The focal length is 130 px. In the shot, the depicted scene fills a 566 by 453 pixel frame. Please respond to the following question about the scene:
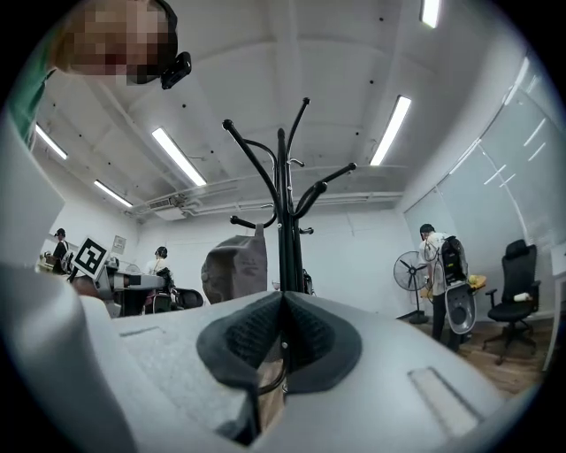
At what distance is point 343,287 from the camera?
2.43 meters

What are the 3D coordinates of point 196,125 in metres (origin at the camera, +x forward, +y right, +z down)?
(1.920, -1.670, -1.901)

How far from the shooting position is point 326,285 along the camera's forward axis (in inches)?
98.14

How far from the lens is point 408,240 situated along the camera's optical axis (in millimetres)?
2513

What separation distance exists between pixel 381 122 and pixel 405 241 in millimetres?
2694

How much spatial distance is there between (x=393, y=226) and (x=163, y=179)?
19.361 feet

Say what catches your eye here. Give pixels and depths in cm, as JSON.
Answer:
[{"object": "cap", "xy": [234, 264], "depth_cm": 23.2}, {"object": "pole", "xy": [284, 221], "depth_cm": 29.7}]

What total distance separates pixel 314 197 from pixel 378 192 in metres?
3.22

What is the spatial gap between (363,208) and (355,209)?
0.22m

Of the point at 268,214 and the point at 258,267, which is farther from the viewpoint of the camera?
the point at 268,214

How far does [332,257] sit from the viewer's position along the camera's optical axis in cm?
270.3

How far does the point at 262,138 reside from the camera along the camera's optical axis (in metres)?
2.48

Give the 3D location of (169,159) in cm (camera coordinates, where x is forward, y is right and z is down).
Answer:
(222.0, -252.9, -143.3)

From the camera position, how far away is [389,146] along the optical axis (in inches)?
62.69

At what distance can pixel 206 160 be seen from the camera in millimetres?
2678

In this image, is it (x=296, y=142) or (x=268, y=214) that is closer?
(x=296, y=142)

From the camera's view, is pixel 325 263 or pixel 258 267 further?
pixel 325 263

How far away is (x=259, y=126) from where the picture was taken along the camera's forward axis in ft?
7.30
